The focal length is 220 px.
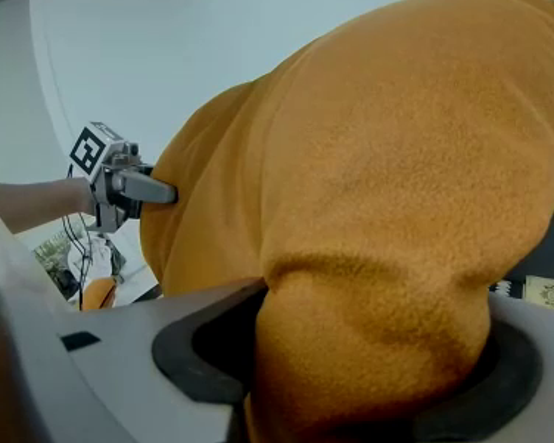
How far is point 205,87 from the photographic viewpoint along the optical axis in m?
1.20

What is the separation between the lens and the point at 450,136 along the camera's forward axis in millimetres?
49

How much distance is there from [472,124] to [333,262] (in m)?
0.06

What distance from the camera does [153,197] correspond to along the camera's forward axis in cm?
29.6

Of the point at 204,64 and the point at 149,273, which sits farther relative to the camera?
the point at 149,273

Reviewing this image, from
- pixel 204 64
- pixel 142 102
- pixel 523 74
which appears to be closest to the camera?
pixel 523 74

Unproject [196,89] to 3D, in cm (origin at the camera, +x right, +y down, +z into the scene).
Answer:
(-55.0, -79.8, 126.4)

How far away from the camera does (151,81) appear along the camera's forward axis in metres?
1.38

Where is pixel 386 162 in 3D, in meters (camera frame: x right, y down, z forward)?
(0.034, -0.017, 0.061)

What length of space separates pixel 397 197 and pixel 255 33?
1096 millimetres

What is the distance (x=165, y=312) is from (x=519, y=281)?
31.74 inches

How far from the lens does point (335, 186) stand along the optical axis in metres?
0.07

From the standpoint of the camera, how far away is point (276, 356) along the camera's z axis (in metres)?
0.08

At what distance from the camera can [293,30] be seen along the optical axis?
0.66 metres

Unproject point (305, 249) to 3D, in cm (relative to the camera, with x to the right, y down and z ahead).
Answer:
(0.9, 0.9, 7.2)

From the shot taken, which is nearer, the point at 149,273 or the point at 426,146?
the point at 426,146

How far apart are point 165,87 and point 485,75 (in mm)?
1887

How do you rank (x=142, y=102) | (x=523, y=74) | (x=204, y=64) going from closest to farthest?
(x=523, y=74)
(x=204, y=64)
(x=142, y=102)

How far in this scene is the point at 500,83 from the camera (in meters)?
0.04

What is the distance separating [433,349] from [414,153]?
58 mm

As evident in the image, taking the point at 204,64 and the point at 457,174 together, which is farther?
the point at 204,64

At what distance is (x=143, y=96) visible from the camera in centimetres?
137.1

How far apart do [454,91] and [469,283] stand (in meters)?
0.06
